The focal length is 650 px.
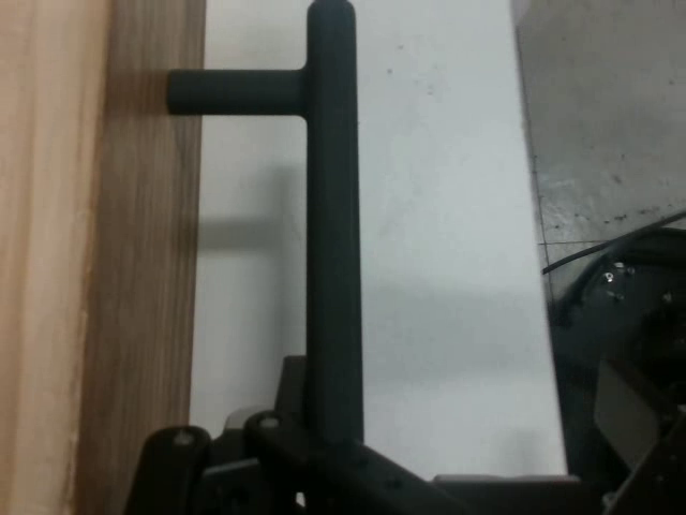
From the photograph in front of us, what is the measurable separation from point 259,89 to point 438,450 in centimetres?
14.6

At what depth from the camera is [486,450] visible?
0.784ft

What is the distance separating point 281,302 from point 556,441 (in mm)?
115

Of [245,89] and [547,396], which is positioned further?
[547,396]

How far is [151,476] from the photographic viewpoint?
10.9 centimetres

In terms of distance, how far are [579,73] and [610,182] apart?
0.161m

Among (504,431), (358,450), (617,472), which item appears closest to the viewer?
(358,450)

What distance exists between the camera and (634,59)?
2.963 ft

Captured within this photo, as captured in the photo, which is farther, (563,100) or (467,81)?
(563,100)

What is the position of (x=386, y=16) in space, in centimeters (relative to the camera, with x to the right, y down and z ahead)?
(1.9, -10.4, 28.3)

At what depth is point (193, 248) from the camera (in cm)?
23.9

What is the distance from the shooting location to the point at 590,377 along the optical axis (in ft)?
2.159

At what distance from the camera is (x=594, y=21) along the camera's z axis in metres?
0.915

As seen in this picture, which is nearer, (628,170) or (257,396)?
(257,396)

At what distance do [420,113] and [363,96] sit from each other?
0.082 ft

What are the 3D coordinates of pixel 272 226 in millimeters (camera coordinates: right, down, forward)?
(-28, -12, 259)

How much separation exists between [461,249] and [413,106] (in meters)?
0.064

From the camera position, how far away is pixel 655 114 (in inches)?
34.82

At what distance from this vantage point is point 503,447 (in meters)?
0.239

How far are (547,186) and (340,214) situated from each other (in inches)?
29.82

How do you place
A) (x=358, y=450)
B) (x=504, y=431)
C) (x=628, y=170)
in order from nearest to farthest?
1. (x=358, y=450)
2. (x=504, y=431)
3. (x=628, y=170)

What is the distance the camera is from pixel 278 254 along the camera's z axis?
10.07 inches

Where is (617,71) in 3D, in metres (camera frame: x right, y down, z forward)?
(0.376, -0.255, 0.898)
